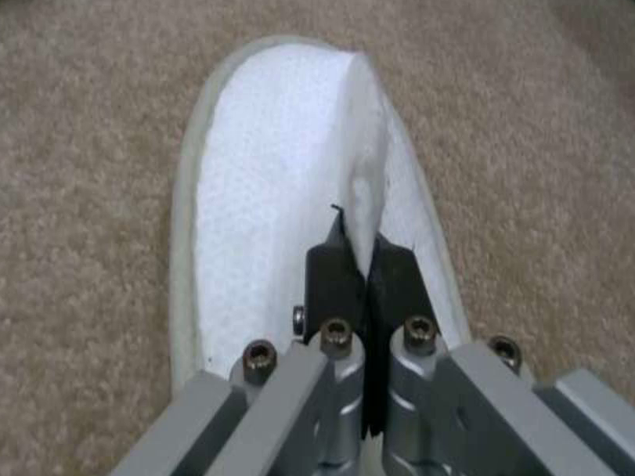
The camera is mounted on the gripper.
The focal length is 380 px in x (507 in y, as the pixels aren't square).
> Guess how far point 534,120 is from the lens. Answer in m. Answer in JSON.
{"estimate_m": 0.247}
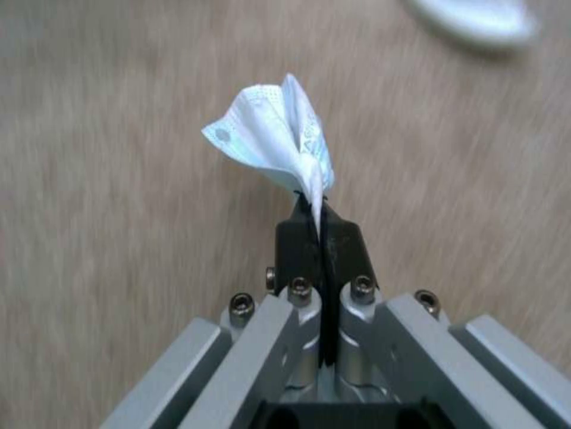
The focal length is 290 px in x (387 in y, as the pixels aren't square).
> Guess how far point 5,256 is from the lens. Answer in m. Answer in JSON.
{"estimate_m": 0.148}
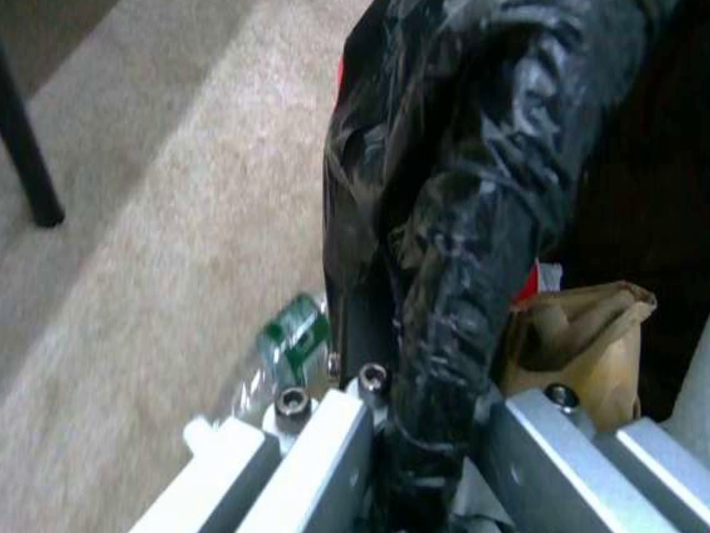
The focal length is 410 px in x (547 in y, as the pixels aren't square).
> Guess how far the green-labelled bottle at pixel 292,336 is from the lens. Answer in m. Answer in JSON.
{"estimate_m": 0.382}
